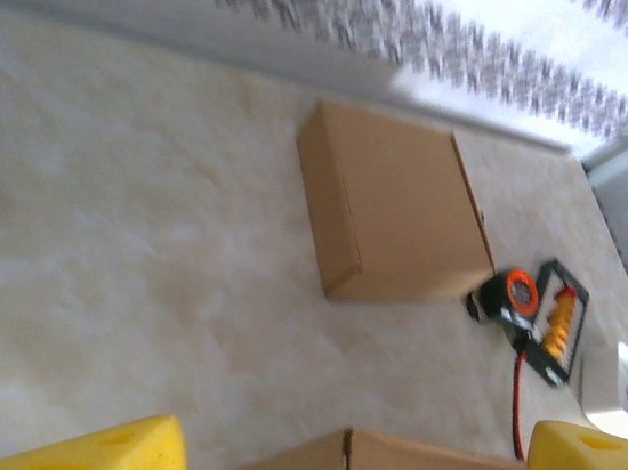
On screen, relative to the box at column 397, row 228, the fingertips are lower.
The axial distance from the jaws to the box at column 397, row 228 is 26.8 centimetres.
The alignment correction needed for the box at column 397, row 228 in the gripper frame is 3.2 centimetres right and 5.0 centimetres down.
